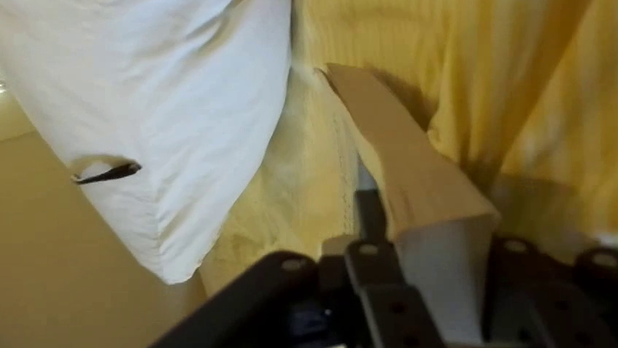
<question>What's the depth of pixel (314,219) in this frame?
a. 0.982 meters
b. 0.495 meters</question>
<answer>b.</answer>
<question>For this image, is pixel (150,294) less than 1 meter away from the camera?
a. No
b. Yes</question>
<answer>a.</answer>
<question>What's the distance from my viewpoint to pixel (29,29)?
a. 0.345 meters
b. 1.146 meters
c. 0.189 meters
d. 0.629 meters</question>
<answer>a.</answer>
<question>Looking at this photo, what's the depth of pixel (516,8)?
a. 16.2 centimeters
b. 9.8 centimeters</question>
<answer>a.</answer>
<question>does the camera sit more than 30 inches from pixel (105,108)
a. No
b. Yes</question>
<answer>a.</answer>
